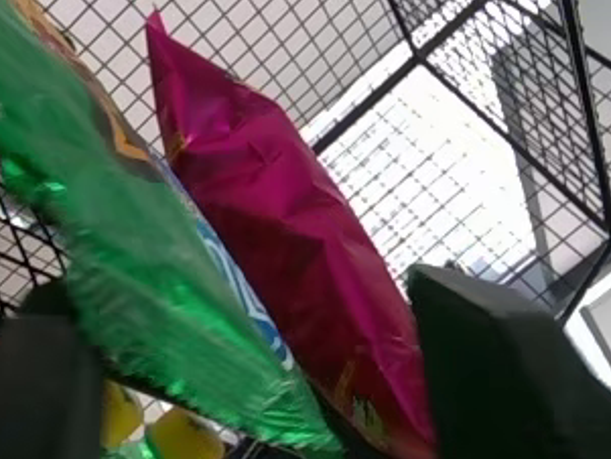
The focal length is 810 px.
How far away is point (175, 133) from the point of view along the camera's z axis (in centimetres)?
27.9

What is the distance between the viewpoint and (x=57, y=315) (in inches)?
3.24

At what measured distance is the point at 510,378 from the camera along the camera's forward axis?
83 millimetres

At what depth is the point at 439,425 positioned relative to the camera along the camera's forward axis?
0.331 ft

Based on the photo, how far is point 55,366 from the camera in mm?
77

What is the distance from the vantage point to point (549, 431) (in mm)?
79

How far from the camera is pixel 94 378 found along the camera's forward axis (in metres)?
0.083
